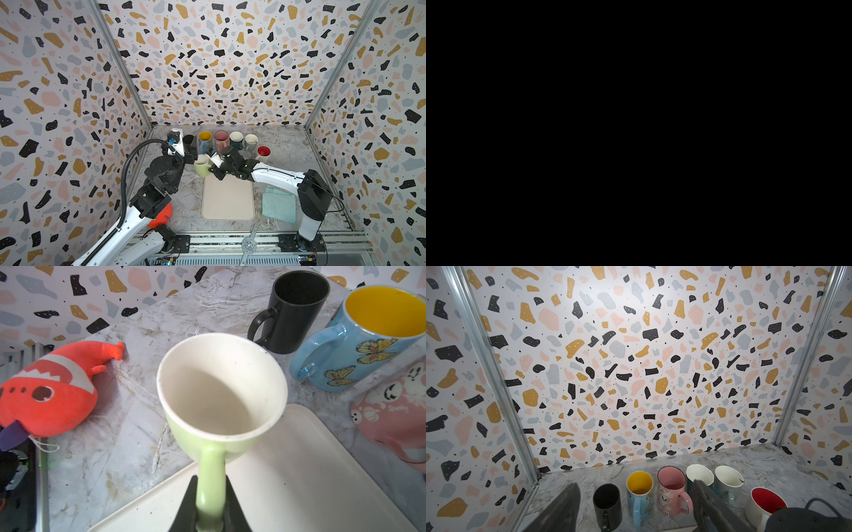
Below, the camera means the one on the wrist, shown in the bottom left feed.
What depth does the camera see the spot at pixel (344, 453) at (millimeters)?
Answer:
Roughly 207 mm from the viewpoint.
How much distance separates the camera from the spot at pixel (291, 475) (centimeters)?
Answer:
Depth: 21.0 cm.
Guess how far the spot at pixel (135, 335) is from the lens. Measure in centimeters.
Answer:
About 37.1 cm.
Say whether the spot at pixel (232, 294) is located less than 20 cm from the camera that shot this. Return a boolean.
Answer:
False
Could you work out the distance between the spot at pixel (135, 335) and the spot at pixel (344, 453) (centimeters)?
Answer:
I'd say 45.9 cm.
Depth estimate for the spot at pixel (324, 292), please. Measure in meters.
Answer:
Somewhere near 0.227 m.
